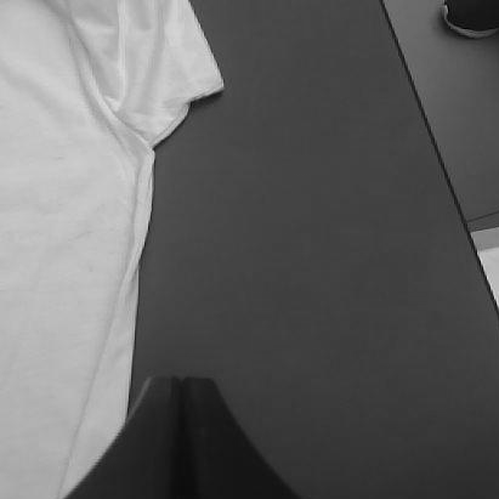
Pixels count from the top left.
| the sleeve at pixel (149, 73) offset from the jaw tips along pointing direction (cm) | 30.7 |
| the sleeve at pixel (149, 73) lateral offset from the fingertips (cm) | 1.8 to the left |
